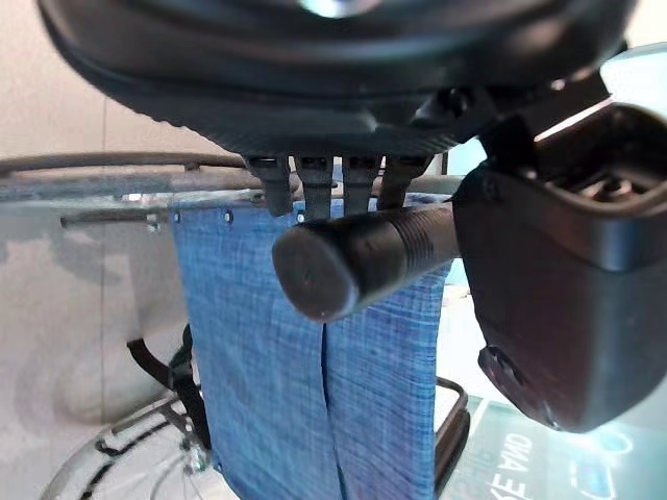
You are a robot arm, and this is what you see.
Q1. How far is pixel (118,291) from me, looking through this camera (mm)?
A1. 649 mm.

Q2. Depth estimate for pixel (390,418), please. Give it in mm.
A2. Roughly 295 mm from the viewpoint.

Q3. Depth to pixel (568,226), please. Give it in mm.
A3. Approximately 52 mm.

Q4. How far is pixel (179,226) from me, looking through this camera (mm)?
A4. It's roughly 428 mm from the lens.

